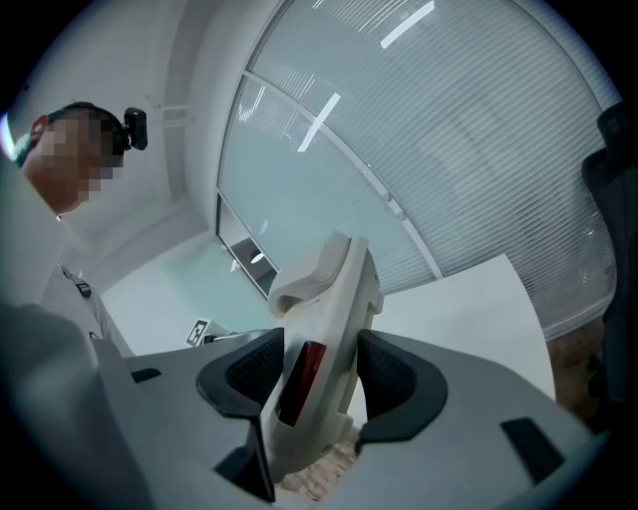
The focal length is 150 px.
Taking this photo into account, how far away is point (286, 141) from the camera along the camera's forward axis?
675 mm

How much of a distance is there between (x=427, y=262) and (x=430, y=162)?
0.403 meters

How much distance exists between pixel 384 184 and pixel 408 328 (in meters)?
0.557

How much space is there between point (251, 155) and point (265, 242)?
647 mm

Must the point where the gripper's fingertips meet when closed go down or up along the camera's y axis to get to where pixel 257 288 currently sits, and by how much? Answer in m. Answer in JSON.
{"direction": "down", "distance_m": 0.422}

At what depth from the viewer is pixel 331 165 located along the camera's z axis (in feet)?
2.059

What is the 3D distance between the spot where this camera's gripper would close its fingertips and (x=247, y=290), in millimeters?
2031

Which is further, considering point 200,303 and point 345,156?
point 200,303

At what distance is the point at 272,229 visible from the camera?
1055 mm

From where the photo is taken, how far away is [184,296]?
4.709 feet

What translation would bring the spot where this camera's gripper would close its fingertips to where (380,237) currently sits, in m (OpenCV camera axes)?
(0.285, -0.125, 0.556)

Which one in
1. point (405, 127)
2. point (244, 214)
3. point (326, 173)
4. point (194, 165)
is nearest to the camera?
point (405, 127)

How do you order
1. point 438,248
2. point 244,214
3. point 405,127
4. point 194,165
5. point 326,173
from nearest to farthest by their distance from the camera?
point 405,127 → point 438,248 → point 326,173 → point 244,214 → point 194,165

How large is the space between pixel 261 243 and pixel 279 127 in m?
0.863

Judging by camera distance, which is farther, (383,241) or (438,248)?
(383,241)

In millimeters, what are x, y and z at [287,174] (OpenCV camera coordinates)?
(-179, -437, 773)

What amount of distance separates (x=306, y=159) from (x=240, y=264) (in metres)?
1.724

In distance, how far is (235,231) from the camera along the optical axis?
6.051 ft

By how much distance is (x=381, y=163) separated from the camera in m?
0.518

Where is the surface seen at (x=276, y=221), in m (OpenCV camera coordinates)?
(-0.294, -0.216, 0.991)

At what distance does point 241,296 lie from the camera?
178.4 cm

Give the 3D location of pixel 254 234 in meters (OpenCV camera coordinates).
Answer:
(-0.552, -0.159, 1.212)

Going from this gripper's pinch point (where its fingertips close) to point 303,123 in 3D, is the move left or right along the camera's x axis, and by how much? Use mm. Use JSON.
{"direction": "left", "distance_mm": 70}

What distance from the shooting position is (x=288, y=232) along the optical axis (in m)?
0.978

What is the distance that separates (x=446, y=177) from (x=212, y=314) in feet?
7.602

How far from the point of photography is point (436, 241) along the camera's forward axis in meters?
0.526

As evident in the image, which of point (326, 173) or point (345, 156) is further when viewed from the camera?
point (326, 173)
